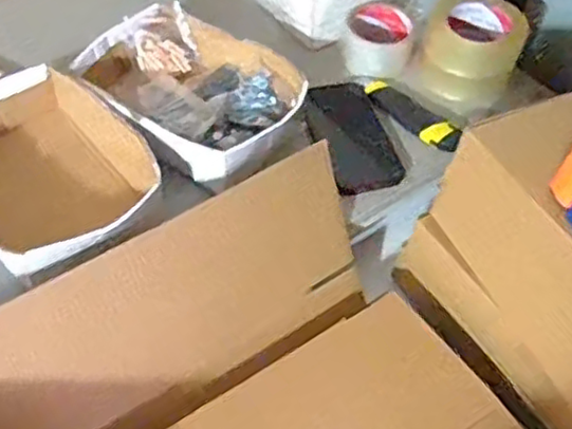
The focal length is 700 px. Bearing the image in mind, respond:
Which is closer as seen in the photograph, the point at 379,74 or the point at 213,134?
the point at 213,134

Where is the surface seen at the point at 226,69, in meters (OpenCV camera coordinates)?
(-0.074, -0.181, 0.864)

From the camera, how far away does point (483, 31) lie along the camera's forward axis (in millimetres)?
930

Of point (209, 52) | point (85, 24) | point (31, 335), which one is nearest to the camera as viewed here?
point (31, 335)

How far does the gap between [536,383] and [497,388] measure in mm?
73

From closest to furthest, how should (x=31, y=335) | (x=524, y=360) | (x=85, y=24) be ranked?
(x=31, y=335), (x=524, y=360), (x=85, y=24)

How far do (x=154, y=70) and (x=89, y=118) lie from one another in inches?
4.22

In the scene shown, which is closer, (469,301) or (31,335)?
(31,335)

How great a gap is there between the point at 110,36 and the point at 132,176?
19.5 cm

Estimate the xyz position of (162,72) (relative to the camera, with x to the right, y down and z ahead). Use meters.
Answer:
(-0.157, -0.180, 0.871)

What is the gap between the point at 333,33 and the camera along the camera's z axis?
942 mm

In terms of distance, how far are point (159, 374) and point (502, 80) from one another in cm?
55.6

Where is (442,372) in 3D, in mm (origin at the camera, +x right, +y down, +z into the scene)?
(144, 146, 675)

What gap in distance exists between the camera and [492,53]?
0.873 m

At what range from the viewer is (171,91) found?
2.713 feet

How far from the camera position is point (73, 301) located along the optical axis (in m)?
0.607

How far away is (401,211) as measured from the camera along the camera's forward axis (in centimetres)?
87.0

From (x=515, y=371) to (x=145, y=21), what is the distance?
1.905 feet

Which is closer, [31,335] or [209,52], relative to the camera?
[31,335]

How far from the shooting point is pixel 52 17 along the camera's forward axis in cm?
97.9

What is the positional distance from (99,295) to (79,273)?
0.027 metres

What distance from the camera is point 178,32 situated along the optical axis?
87.9cm

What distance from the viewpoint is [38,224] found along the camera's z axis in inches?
30.08
